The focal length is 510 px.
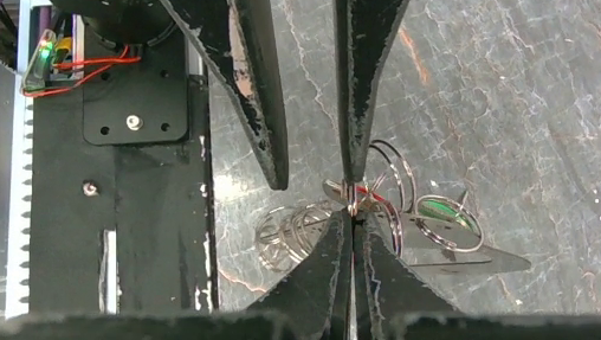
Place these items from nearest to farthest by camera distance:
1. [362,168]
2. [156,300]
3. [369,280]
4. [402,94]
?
[369,280] → [362,168] → [156,300] → [402,94]

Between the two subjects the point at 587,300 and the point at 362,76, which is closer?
the point at 362,76

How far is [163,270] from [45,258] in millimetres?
75

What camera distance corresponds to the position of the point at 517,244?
0.365 m

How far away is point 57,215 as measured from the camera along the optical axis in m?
0.358

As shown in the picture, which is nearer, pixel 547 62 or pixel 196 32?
pixel 196 32

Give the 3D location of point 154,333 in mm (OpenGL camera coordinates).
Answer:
(-9, -10, -34)

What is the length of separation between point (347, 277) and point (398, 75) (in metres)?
0.315

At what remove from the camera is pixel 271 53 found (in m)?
0.130

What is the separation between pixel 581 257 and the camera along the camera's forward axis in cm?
36.4

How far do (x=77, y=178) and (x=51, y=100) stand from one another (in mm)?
59

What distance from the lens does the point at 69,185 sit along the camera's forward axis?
0.362 meters

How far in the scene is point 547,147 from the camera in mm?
382

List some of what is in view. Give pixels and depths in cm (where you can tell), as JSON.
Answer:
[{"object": "red tag", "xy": [374, 197]}, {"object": "green tag", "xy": [440, 210]}, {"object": "flat grey blade", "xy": [476, 260], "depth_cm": 36.1}]

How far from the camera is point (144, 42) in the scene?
372mm

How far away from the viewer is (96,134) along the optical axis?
366 millimetres

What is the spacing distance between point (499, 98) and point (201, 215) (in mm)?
243

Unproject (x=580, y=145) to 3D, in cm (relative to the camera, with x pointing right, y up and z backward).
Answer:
(22.3, 2.0, -38.3)
